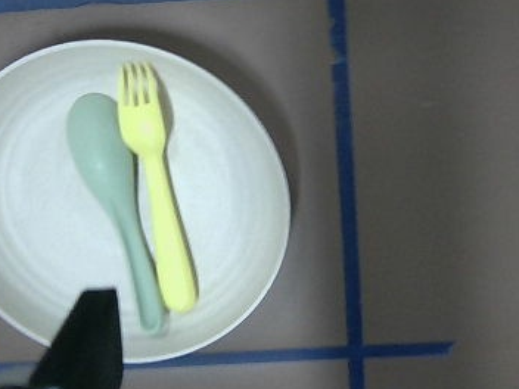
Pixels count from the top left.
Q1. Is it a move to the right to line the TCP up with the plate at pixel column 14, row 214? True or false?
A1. False

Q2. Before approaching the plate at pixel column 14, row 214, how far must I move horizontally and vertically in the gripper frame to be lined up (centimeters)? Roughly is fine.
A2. Left by 18 cm, down by 6 cm

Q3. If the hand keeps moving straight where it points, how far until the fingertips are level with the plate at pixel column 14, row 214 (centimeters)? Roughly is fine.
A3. 25 cm

